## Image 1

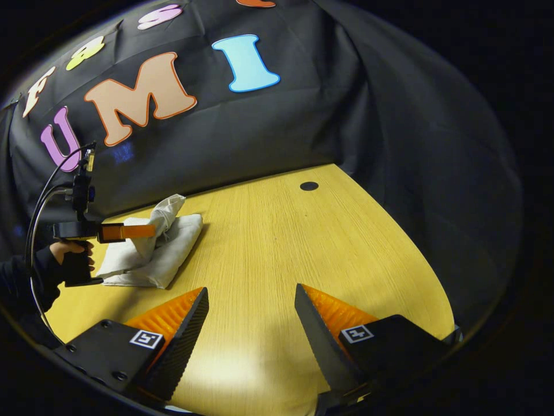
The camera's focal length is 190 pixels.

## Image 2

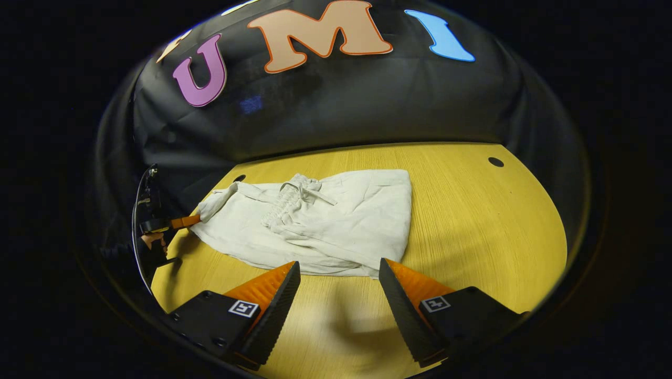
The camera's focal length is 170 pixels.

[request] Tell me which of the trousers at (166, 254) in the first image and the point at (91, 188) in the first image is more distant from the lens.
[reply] the trousers at (166, 254) in the first image
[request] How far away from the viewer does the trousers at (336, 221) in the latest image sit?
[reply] around 272 mm
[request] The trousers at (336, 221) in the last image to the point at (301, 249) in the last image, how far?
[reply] around 78 mm
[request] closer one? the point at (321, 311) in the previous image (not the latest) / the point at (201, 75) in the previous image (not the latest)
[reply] the point at (321, 311) in the previous image (not the latest)
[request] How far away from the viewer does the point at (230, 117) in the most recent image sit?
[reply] around 434 mm
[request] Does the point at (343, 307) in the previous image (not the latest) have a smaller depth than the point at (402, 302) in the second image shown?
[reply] no
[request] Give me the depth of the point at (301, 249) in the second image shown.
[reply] around 254 mm
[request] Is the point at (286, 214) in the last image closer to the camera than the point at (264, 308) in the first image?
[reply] no
